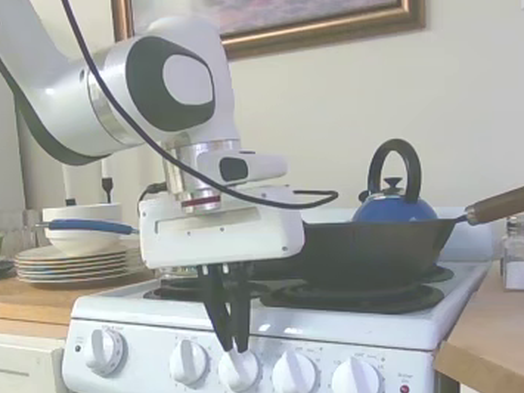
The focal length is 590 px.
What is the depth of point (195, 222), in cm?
63.2
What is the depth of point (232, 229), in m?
0.604
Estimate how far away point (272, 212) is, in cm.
56.9
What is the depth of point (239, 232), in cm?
59.9
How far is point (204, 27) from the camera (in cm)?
58.8
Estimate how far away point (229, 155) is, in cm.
58.4
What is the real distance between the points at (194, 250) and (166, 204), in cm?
6.1
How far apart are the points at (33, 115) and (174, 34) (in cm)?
15.5
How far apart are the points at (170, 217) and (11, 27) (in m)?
0.241
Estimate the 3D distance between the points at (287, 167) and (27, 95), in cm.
26.1
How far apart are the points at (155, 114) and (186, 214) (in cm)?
15.1
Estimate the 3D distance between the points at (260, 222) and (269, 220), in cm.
1.1
